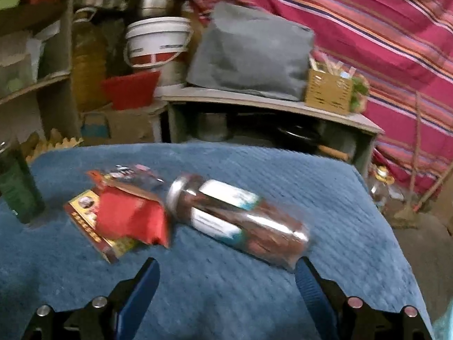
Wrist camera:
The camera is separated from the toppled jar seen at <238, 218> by 7.7 inches.
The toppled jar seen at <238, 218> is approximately 2.1 inches in width.
